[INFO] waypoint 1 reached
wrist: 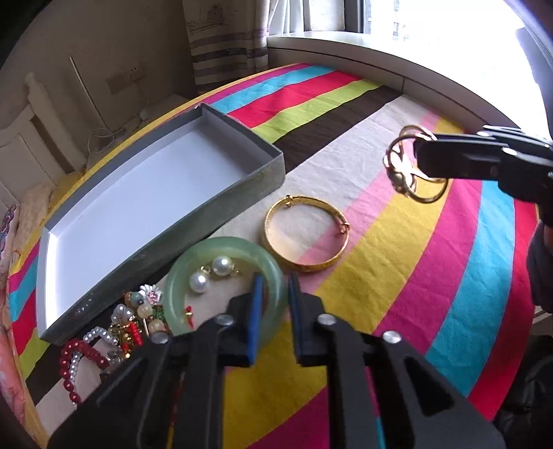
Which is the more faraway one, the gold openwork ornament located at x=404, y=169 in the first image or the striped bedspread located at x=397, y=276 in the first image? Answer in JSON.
{"result": "striped bedspread"}
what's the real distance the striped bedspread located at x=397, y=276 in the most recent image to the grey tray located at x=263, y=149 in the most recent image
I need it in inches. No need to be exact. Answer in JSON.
{"result_in": 6}
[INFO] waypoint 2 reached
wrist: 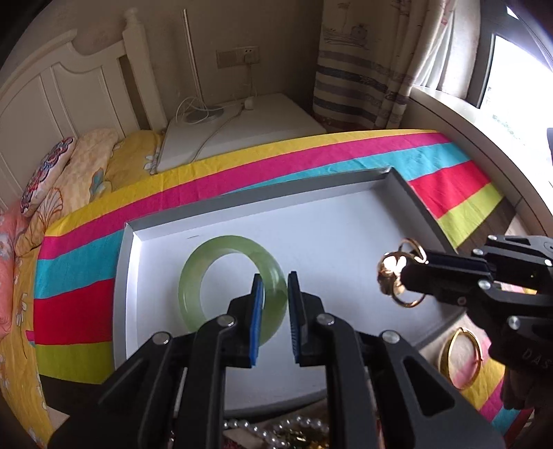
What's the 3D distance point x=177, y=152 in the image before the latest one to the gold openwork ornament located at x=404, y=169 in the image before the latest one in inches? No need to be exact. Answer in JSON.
{"result_in": 9}
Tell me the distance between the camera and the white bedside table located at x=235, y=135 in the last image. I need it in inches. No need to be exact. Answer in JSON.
{"result_in": 22}
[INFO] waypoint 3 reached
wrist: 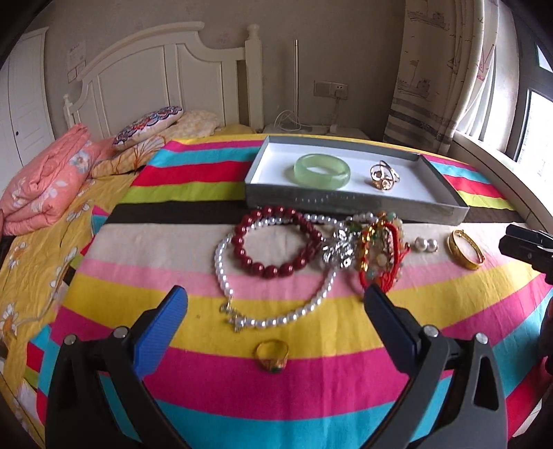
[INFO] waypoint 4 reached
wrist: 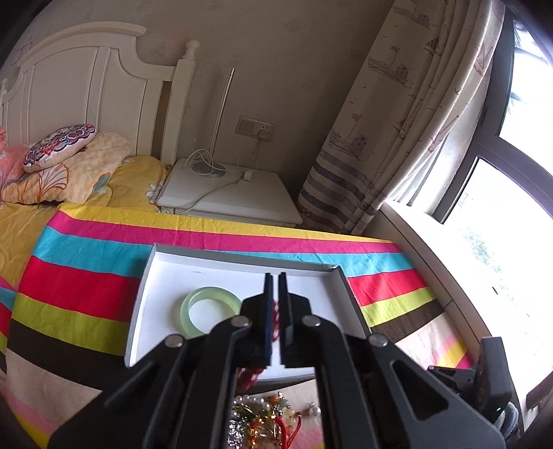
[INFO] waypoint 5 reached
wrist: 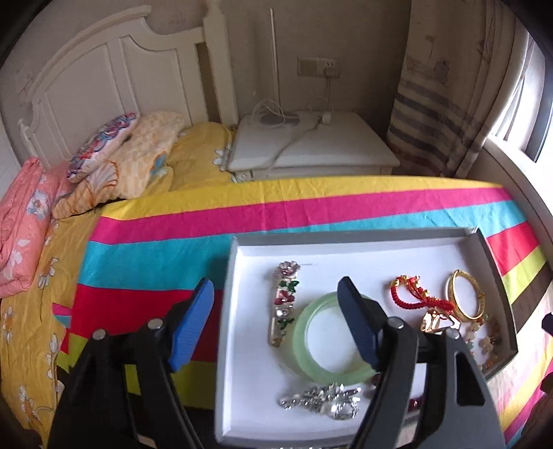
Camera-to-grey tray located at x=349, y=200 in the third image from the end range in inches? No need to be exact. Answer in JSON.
{"result_in": 8}
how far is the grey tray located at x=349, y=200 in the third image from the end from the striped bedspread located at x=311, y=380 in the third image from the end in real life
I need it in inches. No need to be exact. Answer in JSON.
{"result_in": 7}
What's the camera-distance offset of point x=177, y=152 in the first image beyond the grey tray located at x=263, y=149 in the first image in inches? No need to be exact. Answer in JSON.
{"result_in": 2}
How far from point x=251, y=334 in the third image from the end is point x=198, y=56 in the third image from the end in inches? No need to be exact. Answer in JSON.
{"result_in": 47}
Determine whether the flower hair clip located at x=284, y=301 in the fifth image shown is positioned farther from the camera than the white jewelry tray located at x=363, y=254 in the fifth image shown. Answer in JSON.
{"result": false}
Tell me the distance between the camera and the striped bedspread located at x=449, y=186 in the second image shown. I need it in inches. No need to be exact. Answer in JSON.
{"result_in": 9}
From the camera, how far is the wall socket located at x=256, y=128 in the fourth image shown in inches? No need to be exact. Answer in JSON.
{"result_in": 37}
